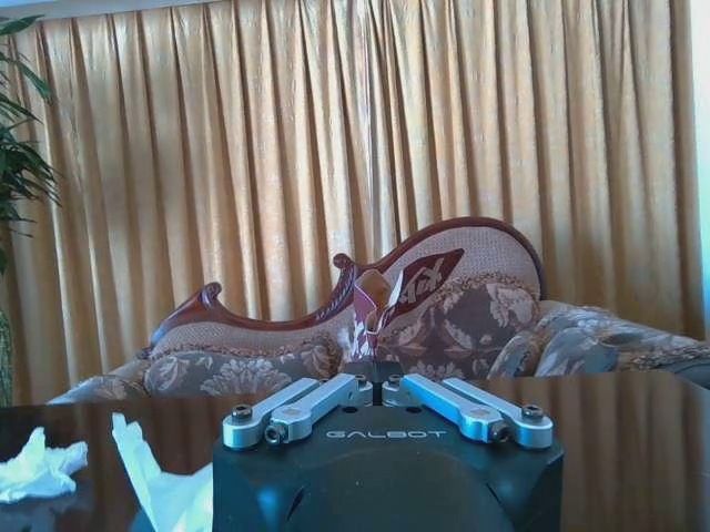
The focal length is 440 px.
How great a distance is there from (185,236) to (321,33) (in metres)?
1.304

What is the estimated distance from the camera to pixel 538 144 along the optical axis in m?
2.260

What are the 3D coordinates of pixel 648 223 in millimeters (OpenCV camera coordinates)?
(1555, -236, 2246)

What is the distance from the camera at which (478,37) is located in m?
2.261

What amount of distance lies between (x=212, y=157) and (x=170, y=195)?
1.028 ft

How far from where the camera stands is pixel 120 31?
232.3 centimetres

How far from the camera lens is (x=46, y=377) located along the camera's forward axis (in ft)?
7.984

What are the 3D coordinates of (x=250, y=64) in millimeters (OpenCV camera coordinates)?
(-531, -1086, 2298)

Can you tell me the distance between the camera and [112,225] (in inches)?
94.14

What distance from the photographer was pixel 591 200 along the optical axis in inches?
88.88

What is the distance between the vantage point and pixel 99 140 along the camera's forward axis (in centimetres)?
236.4

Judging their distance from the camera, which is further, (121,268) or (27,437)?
(121,268)

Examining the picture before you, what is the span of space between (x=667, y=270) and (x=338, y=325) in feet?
5.809

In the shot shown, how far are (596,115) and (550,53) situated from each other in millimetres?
400

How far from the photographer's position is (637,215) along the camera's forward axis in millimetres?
2254

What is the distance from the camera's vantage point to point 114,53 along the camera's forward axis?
2.332 m

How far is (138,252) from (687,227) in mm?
2901

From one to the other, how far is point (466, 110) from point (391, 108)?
39.8 cm

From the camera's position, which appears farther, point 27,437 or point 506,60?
point 506,60

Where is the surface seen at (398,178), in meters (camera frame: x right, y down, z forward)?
(0.258, -0.476, 2.304)

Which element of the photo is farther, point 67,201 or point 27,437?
point 67,201
